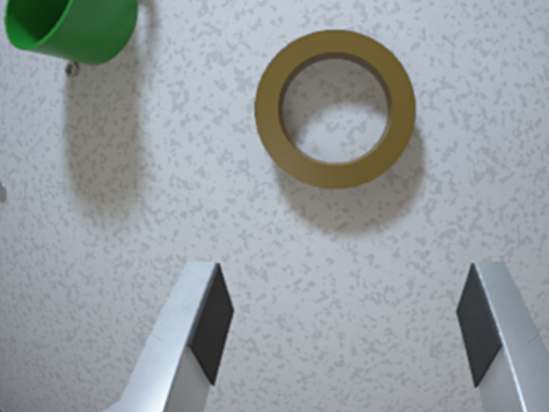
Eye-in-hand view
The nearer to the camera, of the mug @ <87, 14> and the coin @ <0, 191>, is the mug.
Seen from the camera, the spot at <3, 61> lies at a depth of 0.290 meters.
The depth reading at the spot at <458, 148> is 0.238 meters.
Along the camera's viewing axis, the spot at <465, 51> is 0.223 meters out.
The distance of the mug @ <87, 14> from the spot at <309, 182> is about 0.195 meters.
